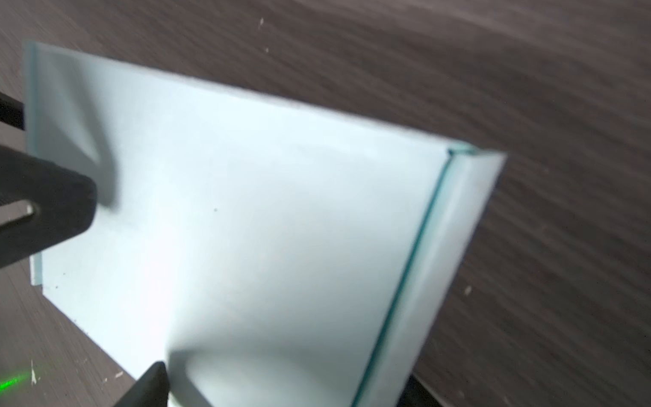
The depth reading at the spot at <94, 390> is 6.8 inches.
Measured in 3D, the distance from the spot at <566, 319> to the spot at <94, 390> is 10.1 inches.
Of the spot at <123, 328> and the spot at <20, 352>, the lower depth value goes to the spot at <123, 328>.
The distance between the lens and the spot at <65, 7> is 7.2 inches.
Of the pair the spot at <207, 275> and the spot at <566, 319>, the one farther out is the spot at <566, 319>.
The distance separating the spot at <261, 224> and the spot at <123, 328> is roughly 2.7 inches.
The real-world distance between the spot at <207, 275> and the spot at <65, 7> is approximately 9.6 inches.
